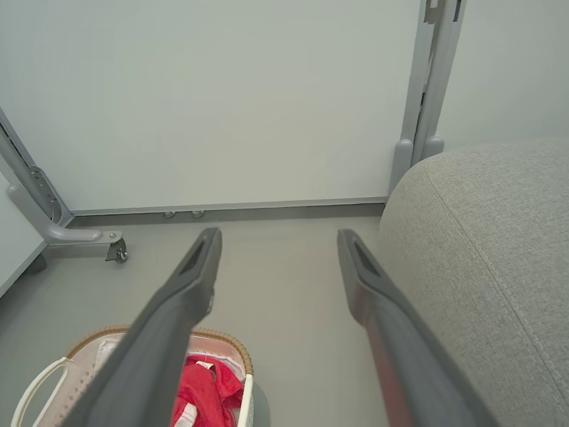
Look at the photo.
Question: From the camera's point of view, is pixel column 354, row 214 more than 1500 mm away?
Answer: No.

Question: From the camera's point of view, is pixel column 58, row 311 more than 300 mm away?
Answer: Yes.

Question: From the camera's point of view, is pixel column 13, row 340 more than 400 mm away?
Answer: Yes.

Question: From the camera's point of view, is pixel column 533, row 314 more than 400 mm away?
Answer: No.

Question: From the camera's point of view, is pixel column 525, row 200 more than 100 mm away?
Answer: Yes.

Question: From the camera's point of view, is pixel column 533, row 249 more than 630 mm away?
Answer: No.

